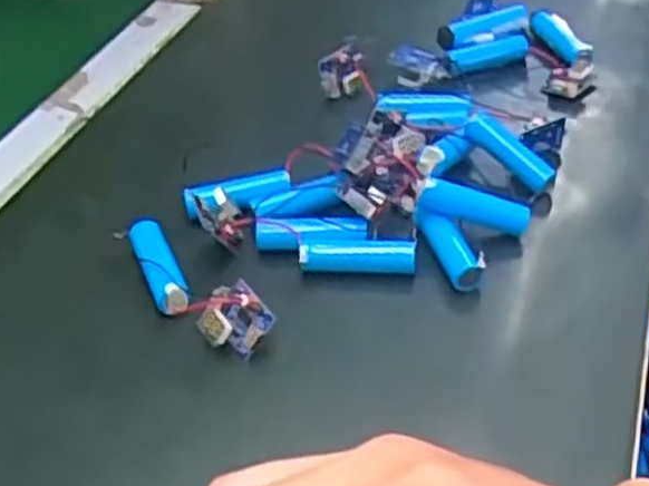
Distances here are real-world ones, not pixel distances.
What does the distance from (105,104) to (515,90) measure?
0.762 feet

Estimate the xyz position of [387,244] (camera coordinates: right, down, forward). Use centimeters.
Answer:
(2.7, 0.1, 37.9)

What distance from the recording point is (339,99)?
490 mm

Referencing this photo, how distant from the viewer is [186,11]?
1.920 feet

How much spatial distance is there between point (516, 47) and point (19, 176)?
0.283 meters

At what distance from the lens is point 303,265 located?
0.385 meters

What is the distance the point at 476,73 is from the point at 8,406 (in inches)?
12.03

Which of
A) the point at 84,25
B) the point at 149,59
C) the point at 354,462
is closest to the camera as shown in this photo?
the point at 354,462

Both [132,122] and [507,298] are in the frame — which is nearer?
[507,298]

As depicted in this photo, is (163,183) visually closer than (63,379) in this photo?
No

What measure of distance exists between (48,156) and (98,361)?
155 mm

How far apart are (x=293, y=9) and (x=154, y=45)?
12.0 centimetres

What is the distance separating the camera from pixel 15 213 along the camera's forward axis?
0.445 metres

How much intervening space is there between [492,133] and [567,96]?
85 mm

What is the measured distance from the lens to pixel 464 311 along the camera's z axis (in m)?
0.415

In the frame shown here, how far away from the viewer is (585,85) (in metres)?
0.480

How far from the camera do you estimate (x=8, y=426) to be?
1.098 feet

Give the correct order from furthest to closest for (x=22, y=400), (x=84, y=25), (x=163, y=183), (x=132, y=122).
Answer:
(x=84, y=25) > (x=132, y=122) > (x=163, y=183) > (x=22, y=400)

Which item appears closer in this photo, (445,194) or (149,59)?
(445,194)

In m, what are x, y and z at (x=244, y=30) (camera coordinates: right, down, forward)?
(-0.054, -0.144, 0.601)

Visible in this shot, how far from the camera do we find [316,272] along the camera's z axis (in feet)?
1.275

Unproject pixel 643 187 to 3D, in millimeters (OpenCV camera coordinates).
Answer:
(152, -26, 415)

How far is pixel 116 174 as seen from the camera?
454mm
